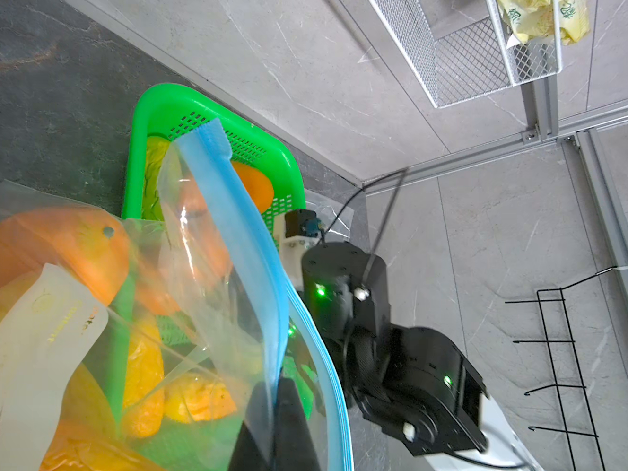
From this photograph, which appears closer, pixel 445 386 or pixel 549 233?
pixel 445 386

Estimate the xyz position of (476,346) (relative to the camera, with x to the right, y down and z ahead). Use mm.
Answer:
(370, 239, 804)

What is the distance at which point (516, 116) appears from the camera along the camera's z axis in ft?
2.362

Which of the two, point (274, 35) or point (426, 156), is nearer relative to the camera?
point (274, 35)

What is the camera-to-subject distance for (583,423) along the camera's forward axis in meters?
0.689

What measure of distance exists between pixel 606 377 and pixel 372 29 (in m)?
0.733

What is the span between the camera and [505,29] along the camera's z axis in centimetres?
36.2

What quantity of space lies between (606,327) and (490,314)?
0.188 meters

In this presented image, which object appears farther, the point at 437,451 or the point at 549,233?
the point at 549,233

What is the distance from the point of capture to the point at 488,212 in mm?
831

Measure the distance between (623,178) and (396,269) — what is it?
0.483m

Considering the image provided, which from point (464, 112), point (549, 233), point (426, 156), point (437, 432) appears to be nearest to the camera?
point (437, 432)

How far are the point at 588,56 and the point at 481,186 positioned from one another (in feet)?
1.062

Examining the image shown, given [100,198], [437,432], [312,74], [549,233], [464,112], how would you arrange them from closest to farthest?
[437,432] < [100,198] < [312,74] < [464,112] < [549,233]

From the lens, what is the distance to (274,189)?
483 mm

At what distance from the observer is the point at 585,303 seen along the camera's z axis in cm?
71.2

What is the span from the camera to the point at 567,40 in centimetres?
35.3

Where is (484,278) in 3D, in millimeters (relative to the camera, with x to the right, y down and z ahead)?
(396, 93, 815)

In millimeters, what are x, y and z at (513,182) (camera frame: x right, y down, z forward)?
(462, -119, 810)

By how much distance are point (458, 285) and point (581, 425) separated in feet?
1.019

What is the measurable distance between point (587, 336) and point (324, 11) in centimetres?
75.1

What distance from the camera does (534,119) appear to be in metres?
0.721

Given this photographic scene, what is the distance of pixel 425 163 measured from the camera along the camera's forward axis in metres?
0.895
